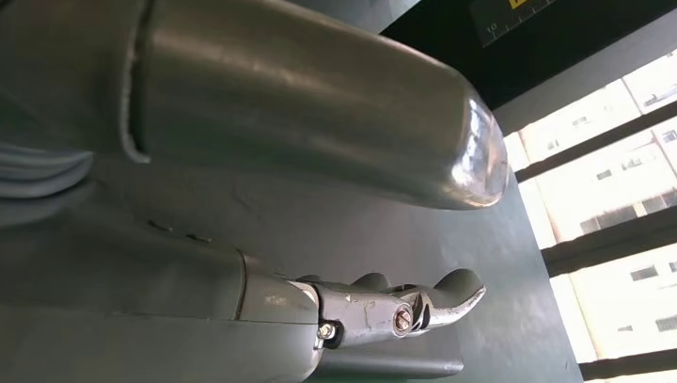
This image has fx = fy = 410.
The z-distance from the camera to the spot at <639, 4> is 0.188 meters.
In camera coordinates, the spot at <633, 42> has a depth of 0.191 meters.
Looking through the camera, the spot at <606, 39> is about 0.193 meters away.
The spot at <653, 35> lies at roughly 0.188 meters from the camera.
